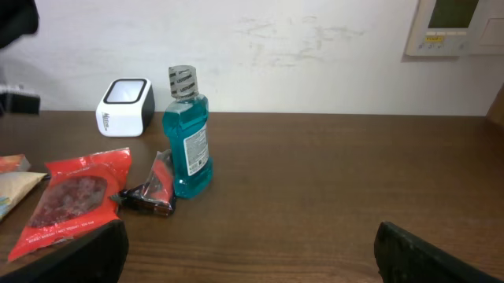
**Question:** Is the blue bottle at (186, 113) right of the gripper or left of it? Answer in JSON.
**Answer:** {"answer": "left"}

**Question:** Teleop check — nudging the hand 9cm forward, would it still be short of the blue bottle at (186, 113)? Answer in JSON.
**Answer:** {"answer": true}

